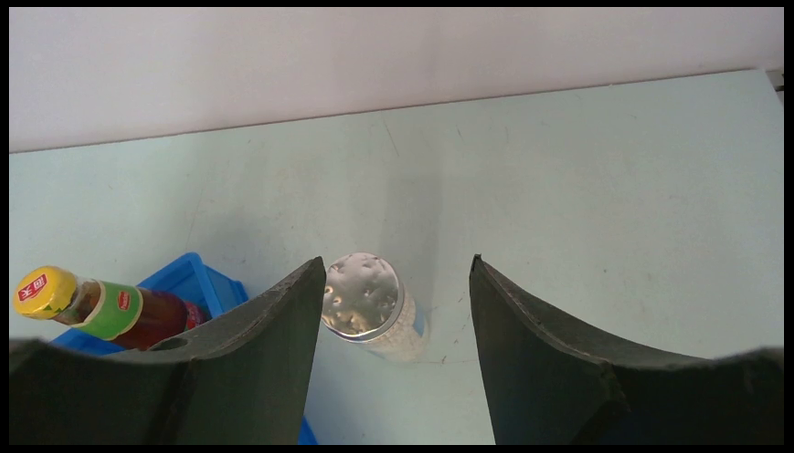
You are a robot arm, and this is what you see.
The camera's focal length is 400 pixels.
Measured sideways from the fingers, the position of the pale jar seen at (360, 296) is 2.4 cm left.
